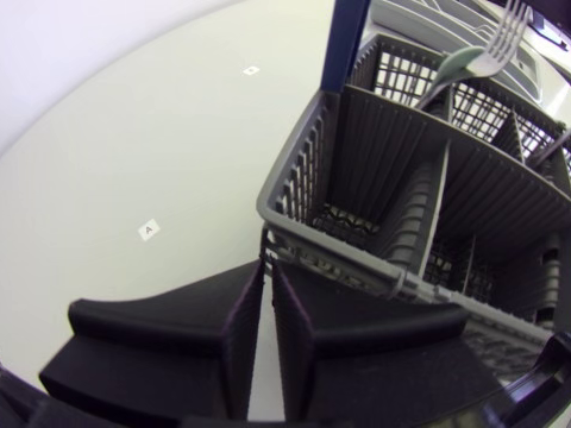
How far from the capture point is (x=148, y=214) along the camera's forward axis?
0.218 m

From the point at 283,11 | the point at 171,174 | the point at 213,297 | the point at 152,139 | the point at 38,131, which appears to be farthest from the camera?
the point at 283,11

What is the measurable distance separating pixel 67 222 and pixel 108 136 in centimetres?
12.0

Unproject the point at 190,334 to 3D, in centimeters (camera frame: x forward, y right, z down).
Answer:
(3.6, -1.4, 1.8)

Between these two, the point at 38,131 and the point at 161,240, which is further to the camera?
the point at 38,131

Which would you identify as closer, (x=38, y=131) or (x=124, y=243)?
(x=124, y=243)

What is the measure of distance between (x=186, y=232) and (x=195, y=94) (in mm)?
182

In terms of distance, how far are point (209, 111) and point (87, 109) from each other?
21.6 centimetres

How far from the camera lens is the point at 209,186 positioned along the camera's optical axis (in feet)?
0.754

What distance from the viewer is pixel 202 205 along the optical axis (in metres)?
0.221

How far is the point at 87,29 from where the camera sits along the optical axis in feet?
0.942

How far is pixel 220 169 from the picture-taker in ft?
0.778

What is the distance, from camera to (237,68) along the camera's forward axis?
31.5 cm

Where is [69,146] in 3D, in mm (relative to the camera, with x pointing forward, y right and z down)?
(266, -286, -84)

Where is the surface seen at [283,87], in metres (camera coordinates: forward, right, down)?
(0.290, -0.001, -0.147)

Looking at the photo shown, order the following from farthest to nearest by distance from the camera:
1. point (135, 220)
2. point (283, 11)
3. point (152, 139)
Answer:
point (283, 11) → point (152, 139) → point (135, 220)

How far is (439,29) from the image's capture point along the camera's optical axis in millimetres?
294

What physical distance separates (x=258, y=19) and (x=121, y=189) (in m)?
0.383

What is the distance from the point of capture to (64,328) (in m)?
0.165

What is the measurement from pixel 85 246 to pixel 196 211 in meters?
0.121

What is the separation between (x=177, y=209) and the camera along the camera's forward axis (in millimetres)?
219

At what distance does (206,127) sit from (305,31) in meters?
0.254

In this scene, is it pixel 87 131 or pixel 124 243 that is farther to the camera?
pixel 87 131
